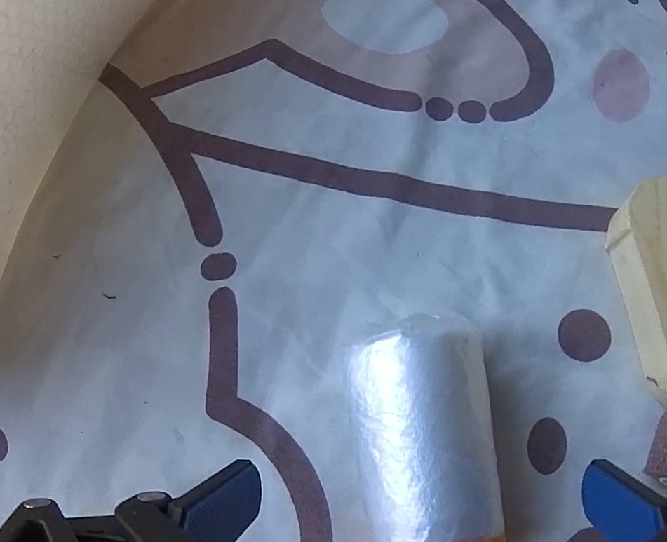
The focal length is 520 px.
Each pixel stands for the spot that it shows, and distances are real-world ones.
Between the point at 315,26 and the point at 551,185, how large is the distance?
0.14m

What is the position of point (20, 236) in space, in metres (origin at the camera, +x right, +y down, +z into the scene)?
(-0.162, -0.023, 0.234)

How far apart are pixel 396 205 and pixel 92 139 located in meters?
0.16

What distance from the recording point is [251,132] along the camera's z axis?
22.6 centimetres

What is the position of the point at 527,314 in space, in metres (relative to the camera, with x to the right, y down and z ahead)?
(0.071, 0.015, 0.182)

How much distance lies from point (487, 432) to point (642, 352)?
74mm

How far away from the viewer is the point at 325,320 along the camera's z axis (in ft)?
0.63

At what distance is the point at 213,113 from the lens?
23.4 centimetres

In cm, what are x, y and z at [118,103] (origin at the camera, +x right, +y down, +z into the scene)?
(-11.6, -9.0, 25.1)

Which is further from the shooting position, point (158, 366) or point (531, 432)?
point (158, 366)

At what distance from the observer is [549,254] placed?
0.19 metres

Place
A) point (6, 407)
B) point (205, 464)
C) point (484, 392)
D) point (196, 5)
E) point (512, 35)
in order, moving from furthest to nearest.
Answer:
1. point (196, 5)
2. point (512, 35)
3. point (6, 407)
4. point (205, 464)
5. point (484, 392)

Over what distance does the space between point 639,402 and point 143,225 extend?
216 millimetres

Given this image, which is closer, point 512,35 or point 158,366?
point 158,366

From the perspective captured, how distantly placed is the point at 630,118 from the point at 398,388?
0.552 feet

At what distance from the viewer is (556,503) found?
16.0cm

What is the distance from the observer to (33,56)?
202 mm

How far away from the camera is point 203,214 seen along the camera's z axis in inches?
8.49

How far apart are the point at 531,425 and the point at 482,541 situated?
0.178 ft

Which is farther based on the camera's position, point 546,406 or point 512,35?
point 512,35

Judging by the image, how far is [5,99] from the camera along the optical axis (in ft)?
0.64

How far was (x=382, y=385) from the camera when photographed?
148mm

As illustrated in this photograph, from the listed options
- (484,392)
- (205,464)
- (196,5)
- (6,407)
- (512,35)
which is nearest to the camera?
(484,392)
